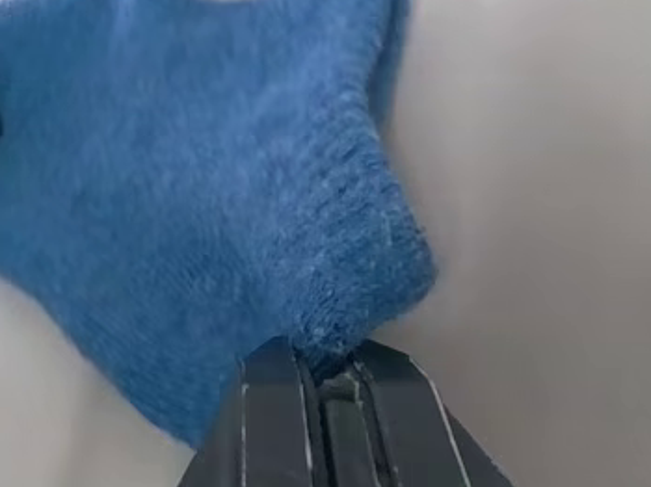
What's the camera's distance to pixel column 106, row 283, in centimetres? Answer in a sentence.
The estimated depth of pixel column 106, row 283 from the camera is 12.7 centimetres.
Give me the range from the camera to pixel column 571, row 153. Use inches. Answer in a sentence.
Along the camera's viewing axis, pixel column 571, row 153 is 4.5 inches out.
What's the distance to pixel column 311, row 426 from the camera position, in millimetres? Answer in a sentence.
The depth of pixel column 311, row 426 is 71 millimetres.
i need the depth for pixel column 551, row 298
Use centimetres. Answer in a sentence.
Measured from the camera, pixel column 551, row 298 is 10.3 centimetres away.
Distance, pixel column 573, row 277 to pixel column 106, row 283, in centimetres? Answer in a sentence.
A straight line from pixel column 573, row 277 to pixel column 106, row 283 would be 7.6 centimetres long.
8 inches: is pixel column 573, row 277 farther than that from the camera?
no
